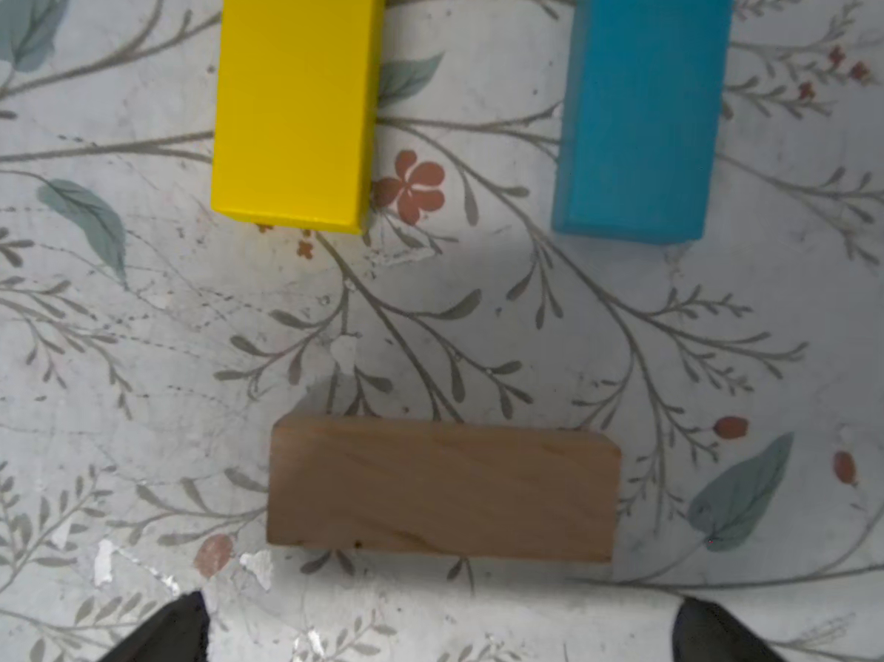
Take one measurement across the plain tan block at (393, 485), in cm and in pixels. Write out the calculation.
Actual size ≈ 7.3 cm
Edges: (270, 479), (616, 497)
Size in the image = √((616 - 270)² + (497 - 479)²) = 346 px
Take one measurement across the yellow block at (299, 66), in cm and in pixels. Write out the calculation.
Actual size ≈ 3.1 cm
Edges: (220, 61), (378, 72)
Size in the image = √((378 - 220)² + (72 - 61)²) = 158 px
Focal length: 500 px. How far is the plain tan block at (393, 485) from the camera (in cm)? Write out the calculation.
Distance = focal length · actual size / size in the image = 500 · 7.3 / 346 = 10.5 cm
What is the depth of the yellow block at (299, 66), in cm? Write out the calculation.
Distance = focal length · actual size / size in the image = 500 · 3.1 / 158 = 9.8 cm
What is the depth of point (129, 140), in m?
0.113
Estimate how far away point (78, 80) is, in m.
0.112
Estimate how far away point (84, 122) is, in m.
0.112
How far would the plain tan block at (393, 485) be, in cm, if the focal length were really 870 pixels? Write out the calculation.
Distance = focal length · actual size / size in the image = 870 · 7.3 / 346 = 18.4 cm
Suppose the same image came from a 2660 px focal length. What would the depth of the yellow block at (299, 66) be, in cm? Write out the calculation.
Distance = focal length · actual size / size in the image = 2660 · 3.1 / 158 = 52.2 cm
